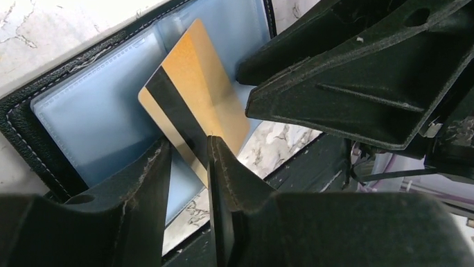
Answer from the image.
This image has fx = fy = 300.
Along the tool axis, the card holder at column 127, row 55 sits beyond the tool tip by 1.8 cm.
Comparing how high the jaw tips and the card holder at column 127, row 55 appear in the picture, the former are lower.
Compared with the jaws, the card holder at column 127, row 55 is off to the left.
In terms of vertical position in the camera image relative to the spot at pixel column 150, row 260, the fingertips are further up.
